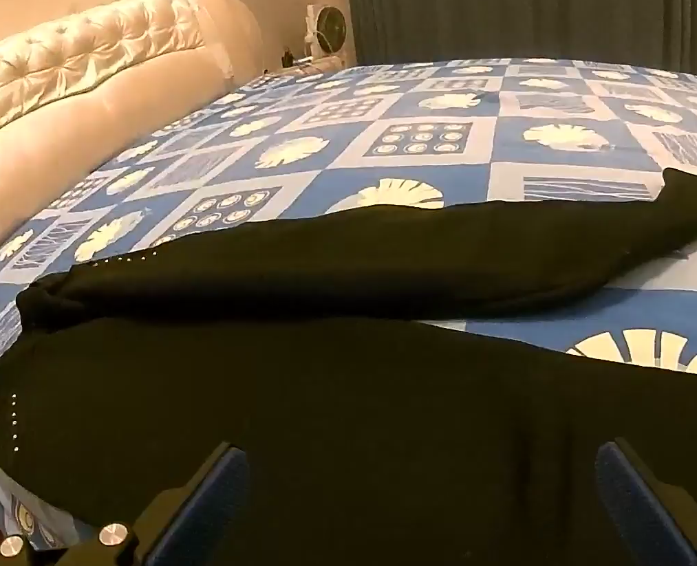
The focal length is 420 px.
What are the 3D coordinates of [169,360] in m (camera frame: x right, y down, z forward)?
(-0.137, 0.054, 0.297)

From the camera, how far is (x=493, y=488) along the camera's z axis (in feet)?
0.56

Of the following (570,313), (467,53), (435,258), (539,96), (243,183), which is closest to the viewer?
(570,313)

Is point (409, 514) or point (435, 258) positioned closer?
point (409, 514)

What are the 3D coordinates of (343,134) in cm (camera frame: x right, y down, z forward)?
(-1.5, -26.5, 72.6)

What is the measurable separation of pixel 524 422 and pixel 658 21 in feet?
10.47

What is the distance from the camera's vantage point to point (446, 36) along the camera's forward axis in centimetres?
254.7

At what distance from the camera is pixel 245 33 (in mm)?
1679

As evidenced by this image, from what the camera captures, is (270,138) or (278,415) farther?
(270,138)

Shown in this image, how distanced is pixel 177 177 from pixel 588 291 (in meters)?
0.75

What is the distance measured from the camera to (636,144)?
49.7 centimetres

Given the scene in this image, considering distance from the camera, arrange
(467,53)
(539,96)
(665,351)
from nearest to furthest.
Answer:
(665,351)
(539,96)
(467,53)

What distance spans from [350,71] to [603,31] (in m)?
1.94

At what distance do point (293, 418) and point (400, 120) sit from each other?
64.0 centimetres

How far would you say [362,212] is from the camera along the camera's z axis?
0.40 meters

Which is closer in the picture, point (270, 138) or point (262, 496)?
point (262, 496)

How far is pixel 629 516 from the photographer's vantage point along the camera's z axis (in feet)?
0.24

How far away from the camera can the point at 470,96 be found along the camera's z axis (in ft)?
2.71

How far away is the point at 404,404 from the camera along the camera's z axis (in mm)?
224

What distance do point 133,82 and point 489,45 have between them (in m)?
2.30

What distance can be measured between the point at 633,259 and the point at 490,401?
0.17m

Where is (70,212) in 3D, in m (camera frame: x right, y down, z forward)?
(-0.662, -0.178, 0.832)

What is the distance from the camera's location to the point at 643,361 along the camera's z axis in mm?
207
